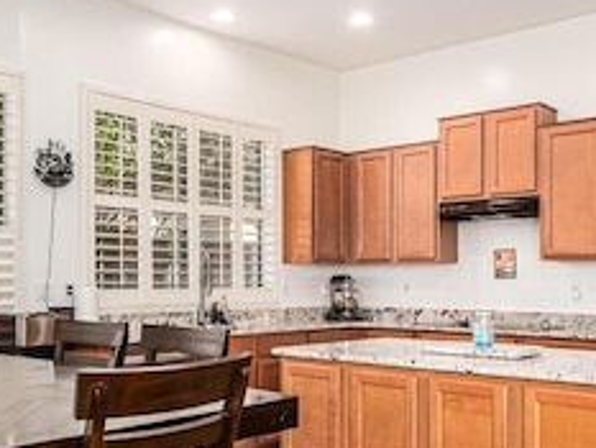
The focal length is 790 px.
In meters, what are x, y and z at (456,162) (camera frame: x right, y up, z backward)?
(1.18, 0.45, -6.15)

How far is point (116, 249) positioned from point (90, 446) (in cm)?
381

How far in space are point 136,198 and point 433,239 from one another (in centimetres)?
239

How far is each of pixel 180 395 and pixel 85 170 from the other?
3598 mm

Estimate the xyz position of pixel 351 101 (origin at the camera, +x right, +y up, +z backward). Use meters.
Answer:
(0.46, 1.10, -7.29)

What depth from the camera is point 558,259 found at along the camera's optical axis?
572 centimetres

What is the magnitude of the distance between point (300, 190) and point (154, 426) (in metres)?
4.89

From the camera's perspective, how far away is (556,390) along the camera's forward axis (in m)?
2.87

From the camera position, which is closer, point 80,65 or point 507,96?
point 80,65

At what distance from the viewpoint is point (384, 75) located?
7.06 meters

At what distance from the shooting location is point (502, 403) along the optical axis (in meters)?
3.00

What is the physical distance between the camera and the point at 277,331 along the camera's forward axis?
18.9ft

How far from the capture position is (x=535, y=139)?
576 cm

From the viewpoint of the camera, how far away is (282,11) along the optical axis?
560 centimetres

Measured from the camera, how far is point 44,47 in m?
4.86

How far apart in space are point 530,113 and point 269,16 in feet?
6.46

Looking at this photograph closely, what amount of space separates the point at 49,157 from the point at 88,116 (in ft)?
1.55

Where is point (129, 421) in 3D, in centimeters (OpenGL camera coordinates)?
(-40, -46, -178)

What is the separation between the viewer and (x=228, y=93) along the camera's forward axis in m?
6.21

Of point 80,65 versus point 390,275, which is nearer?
point 80,65
